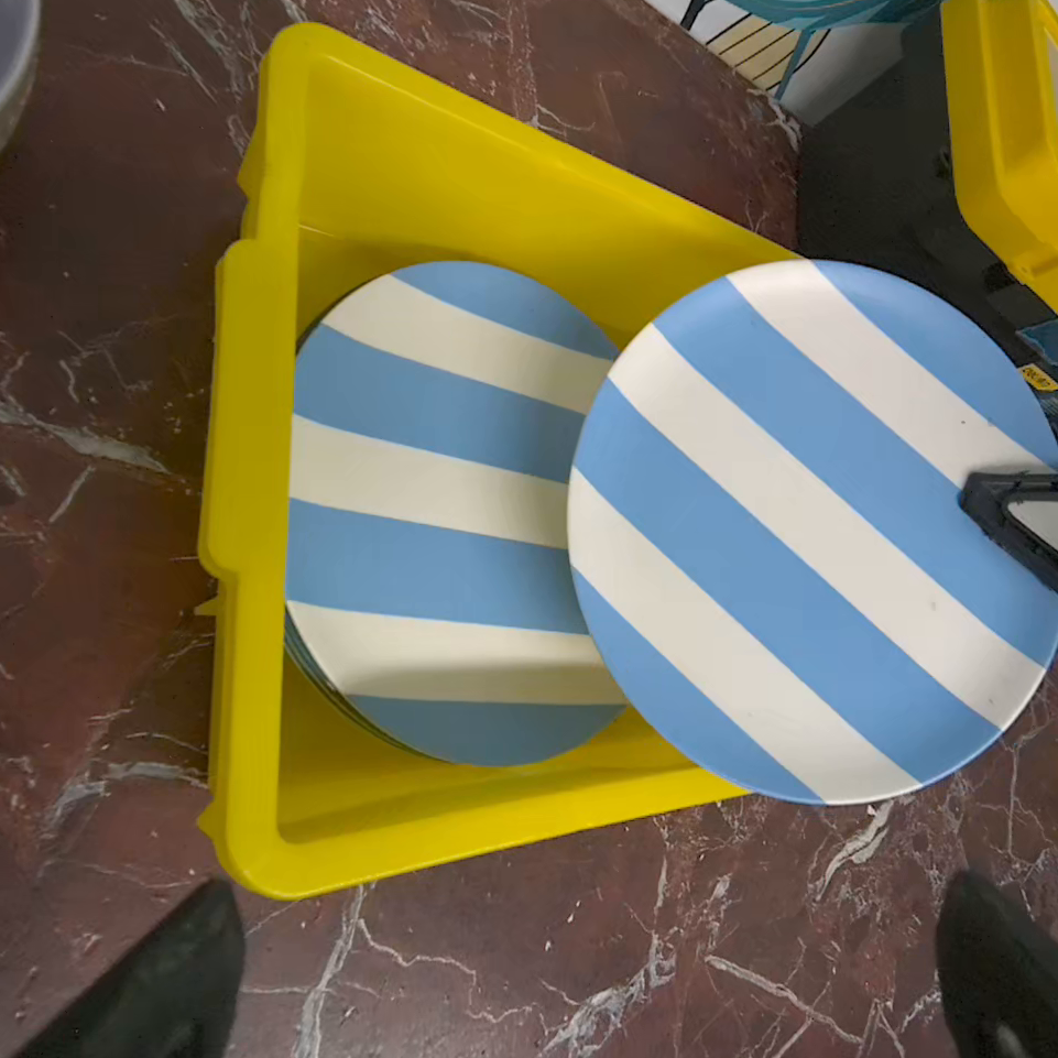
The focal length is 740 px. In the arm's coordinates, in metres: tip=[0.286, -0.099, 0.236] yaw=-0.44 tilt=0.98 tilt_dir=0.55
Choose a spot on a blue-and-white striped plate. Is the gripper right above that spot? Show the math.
Blue-and-white striped plate: at (822, 632)
Where the gripper would land: (266, 825)
Offset right in the picture ≈ 0.198 m
Offset up in the picture ≈ 0.054 m
Picture right, in the arm's axes = (cos(yaw), sin(yaw)) = (cos(-0.44), sin(-0.44)) = (0.905, -0.426)
Picture up, in the arm's axes = (-sin(yaw), cos(yaw)) = (0.426, 0.905)
Move = offset right * picture right + offset up * picture up = 0.198 * (0.905, -0.426) + 0.054 * (0.426, 0.905) = (0.202, -0.035) m
Goal = tip + move = (0.286, -0.099) + (0.202, -0.035) = (0.488, -0.134) m
Length of the move = sqrt(0.202^2 + (-0.035)^2) = 0.205 m
Lined up (within 0.02 m)? 0.205 >= 0.02, so no
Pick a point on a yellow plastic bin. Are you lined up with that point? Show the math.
Yellow plastic bin: at (389, 173)
Where the gripper would land: (266, 825)
Offset right in the picture ≈ 0.029 m
Offset up in the picture ≈ 0.214 m
Picture right, in the arm's axes = (cos(yaw), sin(yaw)) = (cos(-0.44), sin(-0.44)) = (0.905, -0.426)
Picture up, in the arm's axes = (-sin(yaw), cos(yaw)) = (0.426, 0.905)
Move = offset right * picture right + offset up * picture up = 0.029 * (0.905, -0.426) + 0.214 * (0.426, 0.905) = (0.117, 0.181) m
Goal = tip + move = (0.286, -0.099) + (0.117, 0.181) = (0.403, 0.082) m
Length of the move = sqrt(0.117^2 + 0.181^2) = 0.216 m
Lined up (within 0.02 m)? 0.216 >= 0.02, so no
